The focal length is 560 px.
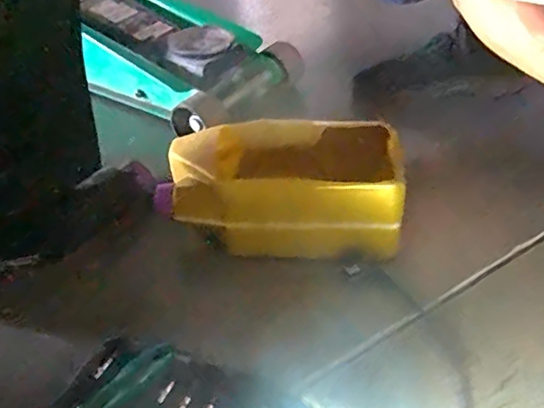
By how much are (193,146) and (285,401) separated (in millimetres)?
352

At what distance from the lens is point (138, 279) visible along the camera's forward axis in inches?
23.49

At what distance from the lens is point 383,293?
61.9cm

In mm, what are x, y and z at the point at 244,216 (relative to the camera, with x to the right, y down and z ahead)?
(-32, 15, 636)

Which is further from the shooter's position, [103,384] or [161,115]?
[161,115]

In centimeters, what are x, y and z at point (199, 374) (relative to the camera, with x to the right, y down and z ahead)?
(-7.0, 16.5, 54.2)

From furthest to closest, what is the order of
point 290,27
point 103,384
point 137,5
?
point 290,27, point 137,5, point 103,384

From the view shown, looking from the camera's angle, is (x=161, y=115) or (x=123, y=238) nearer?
(x=123, y=238)

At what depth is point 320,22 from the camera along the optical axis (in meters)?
1.60

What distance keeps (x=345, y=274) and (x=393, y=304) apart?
6.4cm

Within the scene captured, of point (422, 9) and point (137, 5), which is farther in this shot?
point (422, 9)

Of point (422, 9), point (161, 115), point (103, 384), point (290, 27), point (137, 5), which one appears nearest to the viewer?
point (103, 384)

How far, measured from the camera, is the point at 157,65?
890 mm

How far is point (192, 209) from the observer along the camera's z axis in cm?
65.0

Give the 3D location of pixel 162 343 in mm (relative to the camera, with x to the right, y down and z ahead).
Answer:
(-110, 140, 563)

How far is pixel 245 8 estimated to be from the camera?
172.1 centimetres

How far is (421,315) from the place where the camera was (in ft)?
1.97

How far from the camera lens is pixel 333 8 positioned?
1559mm

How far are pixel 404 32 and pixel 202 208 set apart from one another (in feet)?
3.25

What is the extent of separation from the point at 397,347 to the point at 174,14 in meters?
0.73

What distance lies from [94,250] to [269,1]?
1.27m

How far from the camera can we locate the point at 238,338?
57.5cm

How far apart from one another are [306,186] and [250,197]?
0.07m
